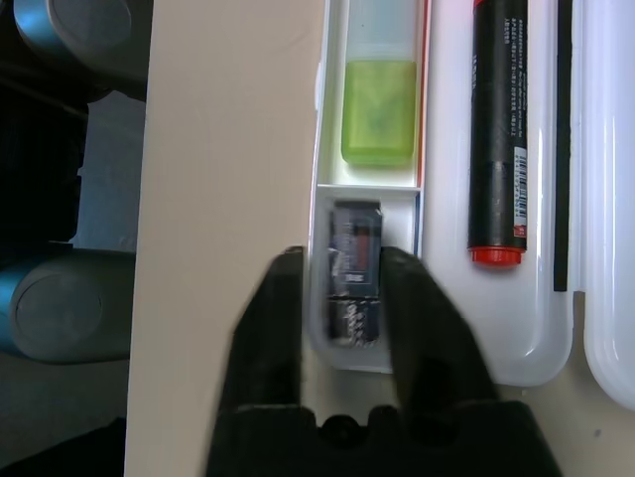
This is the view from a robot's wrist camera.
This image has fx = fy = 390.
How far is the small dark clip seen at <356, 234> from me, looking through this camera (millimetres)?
133 mm

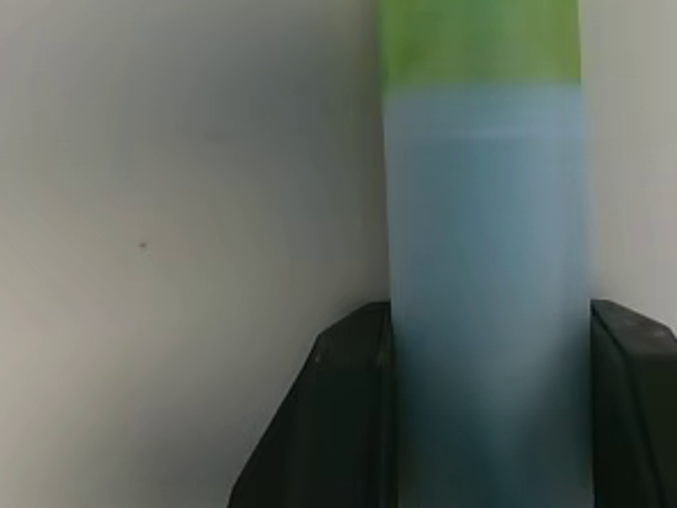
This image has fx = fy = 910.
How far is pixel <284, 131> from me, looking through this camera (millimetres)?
125 mm

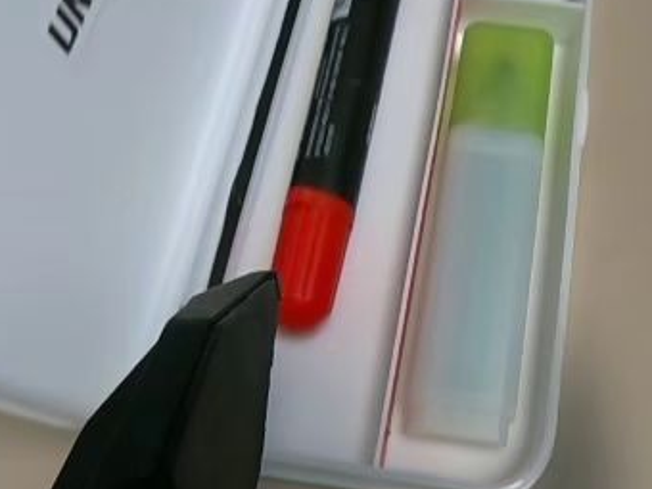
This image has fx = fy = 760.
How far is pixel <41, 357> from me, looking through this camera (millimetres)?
154 mm

